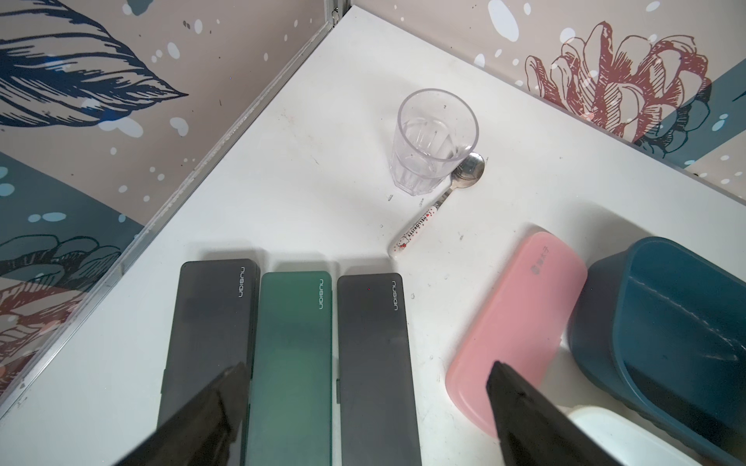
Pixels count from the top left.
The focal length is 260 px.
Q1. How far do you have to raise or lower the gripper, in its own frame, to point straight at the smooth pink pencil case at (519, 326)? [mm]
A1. down: 127

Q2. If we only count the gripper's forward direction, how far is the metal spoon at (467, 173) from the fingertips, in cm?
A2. 26.1

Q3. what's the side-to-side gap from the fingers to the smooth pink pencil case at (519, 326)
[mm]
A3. right: 162

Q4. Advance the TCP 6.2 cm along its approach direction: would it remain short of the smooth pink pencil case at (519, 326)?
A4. Yep.

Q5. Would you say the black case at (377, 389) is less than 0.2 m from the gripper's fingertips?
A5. Yep.

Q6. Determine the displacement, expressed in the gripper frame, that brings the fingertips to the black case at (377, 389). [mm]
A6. right: 8, down: 144, forward: 89

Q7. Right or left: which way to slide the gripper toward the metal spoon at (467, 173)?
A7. right

